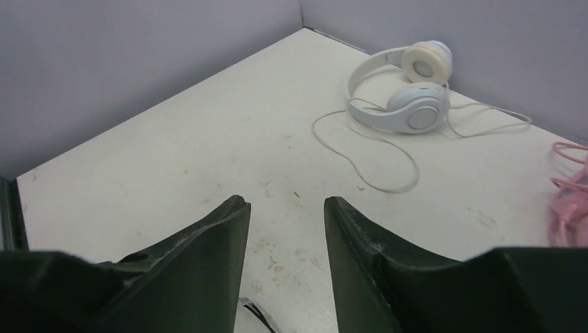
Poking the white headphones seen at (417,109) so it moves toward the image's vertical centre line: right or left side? right
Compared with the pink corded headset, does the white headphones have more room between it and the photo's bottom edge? yes
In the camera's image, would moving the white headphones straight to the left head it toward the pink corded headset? no
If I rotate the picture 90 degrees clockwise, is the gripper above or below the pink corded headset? above
